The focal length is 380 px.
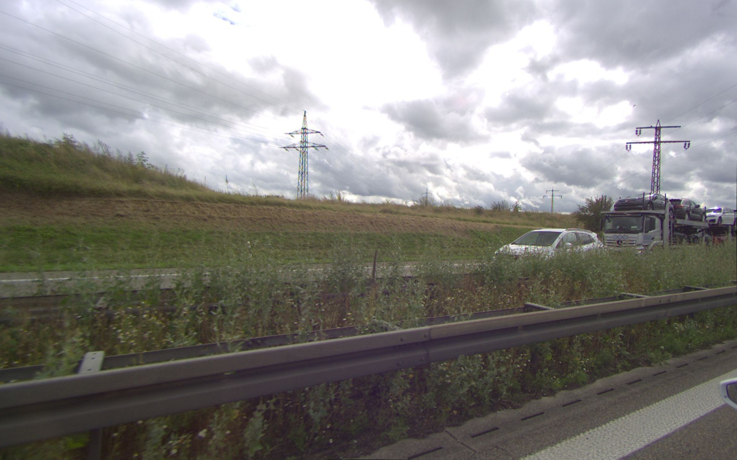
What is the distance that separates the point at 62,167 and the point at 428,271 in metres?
22.9

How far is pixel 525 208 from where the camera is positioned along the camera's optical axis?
145 ft

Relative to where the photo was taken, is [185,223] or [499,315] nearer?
[499,315]

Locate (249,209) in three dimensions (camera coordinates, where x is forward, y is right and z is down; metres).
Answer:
(20.50, -6.61, -1.23)

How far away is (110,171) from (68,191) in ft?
13.7

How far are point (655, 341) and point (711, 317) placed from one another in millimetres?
1989

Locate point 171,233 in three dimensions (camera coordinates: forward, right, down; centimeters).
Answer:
(1703, -903, 3)

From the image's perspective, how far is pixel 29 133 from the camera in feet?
70.5

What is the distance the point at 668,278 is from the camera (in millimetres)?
6080

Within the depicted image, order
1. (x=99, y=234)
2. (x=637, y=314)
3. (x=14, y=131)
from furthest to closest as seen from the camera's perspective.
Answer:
(x=14, y=131) → (x=99, y=234) → (x=637, y=314)

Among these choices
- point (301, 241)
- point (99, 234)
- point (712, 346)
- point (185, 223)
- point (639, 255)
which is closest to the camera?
point (712, 346)

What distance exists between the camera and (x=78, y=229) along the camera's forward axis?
15507 mm

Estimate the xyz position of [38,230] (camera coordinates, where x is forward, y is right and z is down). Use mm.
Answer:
(14800, -13031, -103)

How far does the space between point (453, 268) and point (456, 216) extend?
2493cm

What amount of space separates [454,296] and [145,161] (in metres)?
26.9

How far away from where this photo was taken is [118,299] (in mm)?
3691

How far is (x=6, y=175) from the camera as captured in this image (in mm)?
16293

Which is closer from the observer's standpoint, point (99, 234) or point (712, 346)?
point (712, 346)

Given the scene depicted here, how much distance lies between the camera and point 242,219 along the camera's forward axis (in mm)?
19663

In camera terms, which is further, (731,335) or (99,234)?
(99,234)

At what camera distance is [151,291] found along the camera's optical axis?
387 cm

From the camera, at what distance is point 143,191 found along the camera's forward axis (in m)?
18.8

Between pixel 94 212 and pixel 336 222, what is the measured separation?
11.6 metres
